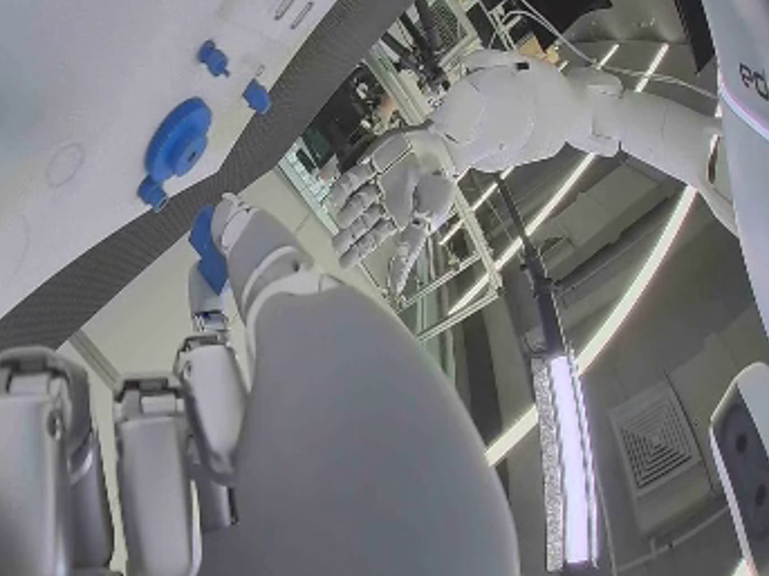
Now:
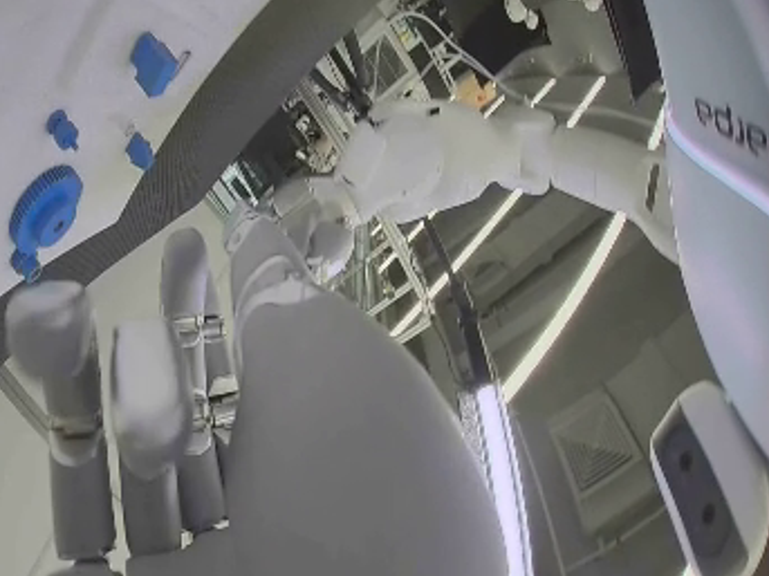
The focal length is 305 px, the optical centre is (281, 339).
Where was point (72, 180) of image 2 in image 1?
[204, 113]
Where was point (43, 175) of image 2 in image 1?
[182, 105]
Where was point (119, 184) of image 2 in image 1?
[233, 128]
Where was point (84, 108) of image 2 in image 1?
[228, 43]
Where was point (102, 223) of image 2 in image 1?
[209, 168]
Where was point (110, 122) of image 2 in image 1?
[242, 61]
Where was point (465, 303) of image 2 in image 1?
[538, 271]
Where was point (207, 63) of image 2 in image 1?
[318, 16]
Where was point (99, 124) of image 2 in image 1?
[235, 61]
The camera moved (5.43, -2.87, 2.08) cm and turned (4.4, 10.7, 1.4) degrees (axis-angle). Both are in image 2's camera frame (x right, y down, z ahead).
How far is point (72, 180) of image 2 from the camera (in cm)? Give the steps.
In image 1: (204, 113)
Lens distortion: too large to triangulate
Depth by eye ≈ 18.1 cm
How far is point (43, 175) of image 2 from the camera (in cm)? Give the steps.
In image 1: (182, 105)
Lens distortion: too large to triangulate
Depth by eye ≈ 15.9 cm
